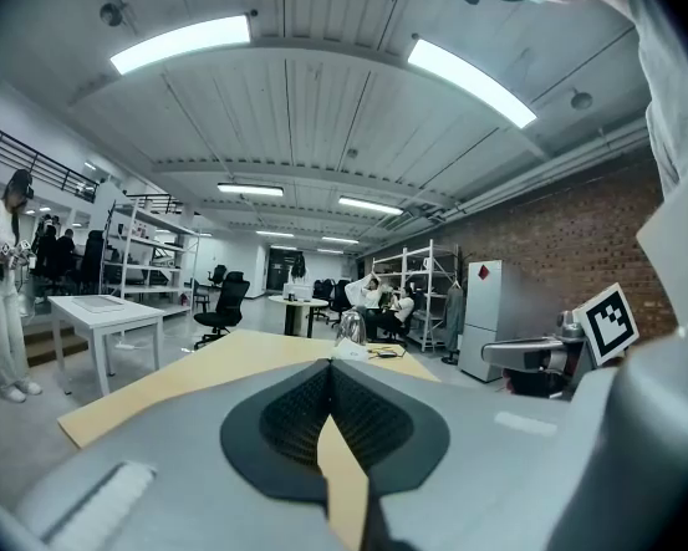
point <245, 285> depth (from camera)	2.520m
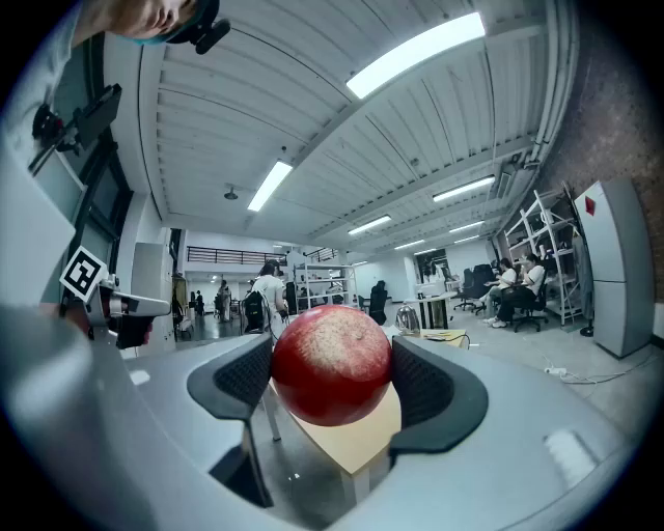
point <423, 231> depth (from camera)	4.794m
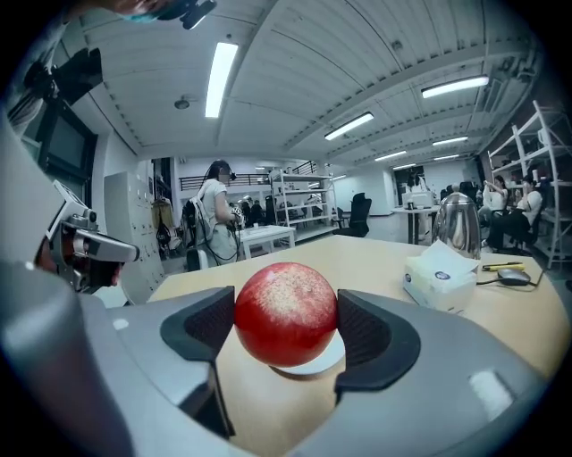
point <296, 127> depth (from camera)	2.771m
